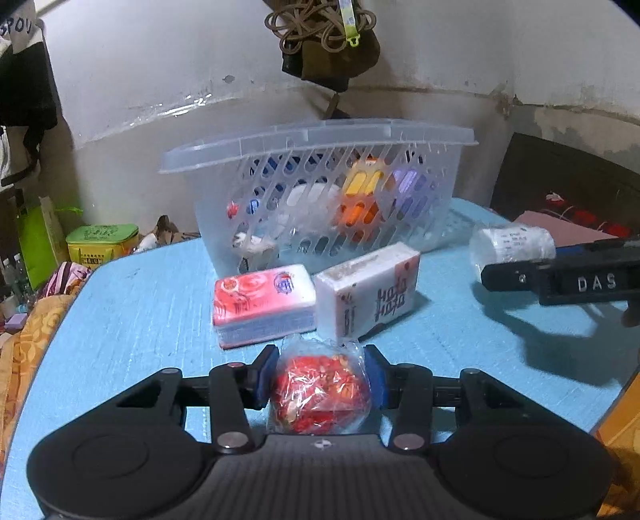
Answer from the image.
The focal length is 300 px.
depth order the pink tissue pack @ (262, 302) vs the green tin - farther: the green tin
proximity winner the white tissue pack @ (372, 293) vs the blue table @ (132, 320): the white tissue pack
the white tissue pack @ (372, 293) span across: 0.05 m
